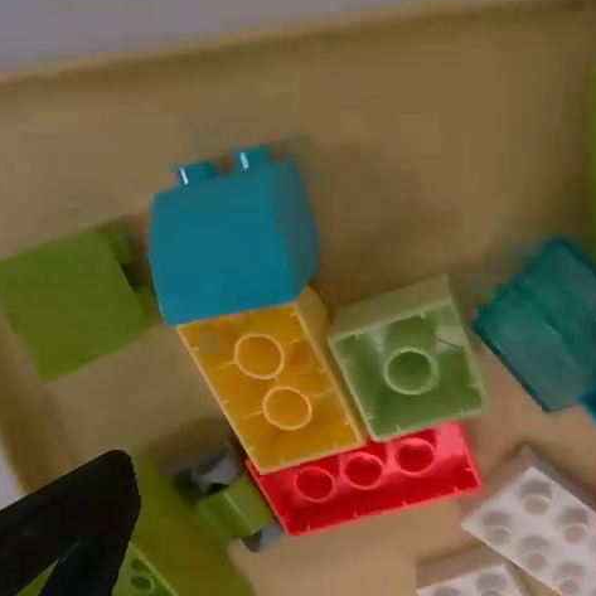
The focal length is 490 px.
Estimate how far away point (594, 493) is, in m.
0.16
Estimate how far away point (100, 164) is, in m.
0.14
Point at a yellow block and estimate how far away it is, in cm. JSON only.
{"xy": [261, 376], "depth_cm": 12.8}
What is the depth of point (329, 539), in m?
0.18
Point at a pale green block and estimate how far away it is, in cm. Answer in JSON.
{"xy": [411, 362], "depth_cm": 13.0}
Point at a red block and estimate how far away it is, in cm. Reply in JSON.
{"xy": [367, 475], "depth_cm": 15.4}
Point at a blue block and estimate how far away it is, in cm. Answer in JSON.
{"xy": [228, 243], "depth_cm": 11.2}
